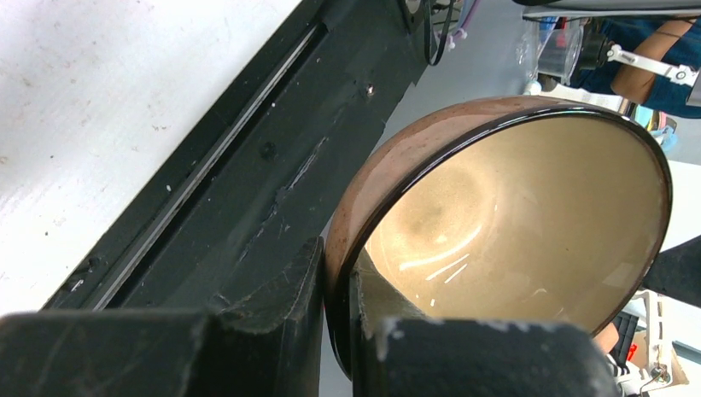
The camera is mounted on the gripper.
The spot at (494,263) vs the spot at (620,244): how much deeper into the scene is the first?
3.0 cm
The spot at (185,37) vs the spot at (405,237): how much deeper into the scene is the first?
4.7 cm
The spot at (98,31) vs the spot at (618,274): how much deeper into the scene is the first?
2.9 cm
What distance is there between the spot at (618,274) and the spot at (620,244)?
1.3 cm
Tell me how far into the scene the spot at (416,108) sits, measured from the camera.
44.9 cm
Estimate the distance that separates the spot at (494,263) and the spot at (405,237).
5.0 cm
Tell me the distance between the spot at (416,108) and the spot at (98,31).
33.8 cm
